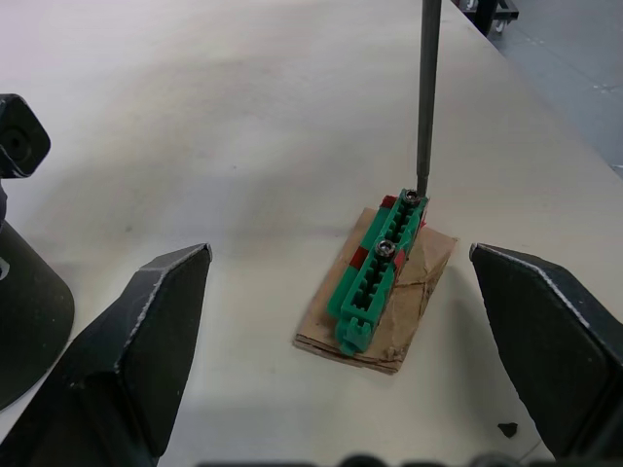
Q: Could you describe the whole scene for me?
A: A green plastic part with red pieces and two screws sits on a small piece of brown cardboard on a pale tabletop. A thin dark metal rod reaches down to the screw at its far end. Black gripper fingers frame the view on both sides, and a dark cylindrical object is at the left edge.
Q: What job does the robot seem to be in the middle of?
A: Driving or positioning a screw
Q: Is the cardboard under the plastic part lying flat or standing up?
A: Lying flat
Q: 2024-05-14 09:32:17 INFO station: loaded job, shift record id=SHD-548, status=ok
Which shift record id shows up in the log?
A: SHD-548
Q: What is the distance between the green strip at <380, 275> and the spot at <347, 209>, measured point to point? (Unit: cm) Leave out the unit.
A: 3.3
